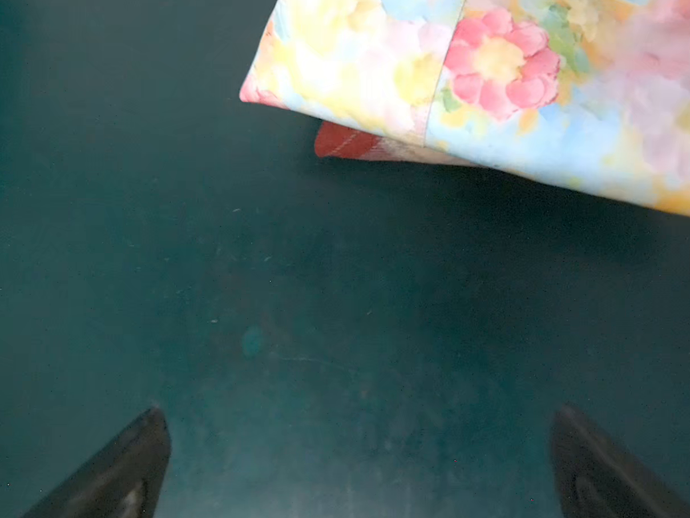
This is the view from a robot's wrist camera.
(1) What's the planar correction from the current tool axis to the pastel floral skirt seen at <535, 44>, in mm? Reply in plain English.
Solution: To center the pastel floral skirt seen at <535, 44> on the tool axis, the gripper moves 78 millimeters to the right and 73 millimeters up.
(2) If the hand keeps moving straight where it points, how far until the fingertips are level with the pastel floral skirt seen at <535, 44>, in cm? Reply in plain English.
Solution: The gripper's remaining advance to be level with the pastel floral skirt seen at <535, 44> is 11.2 centimeters.
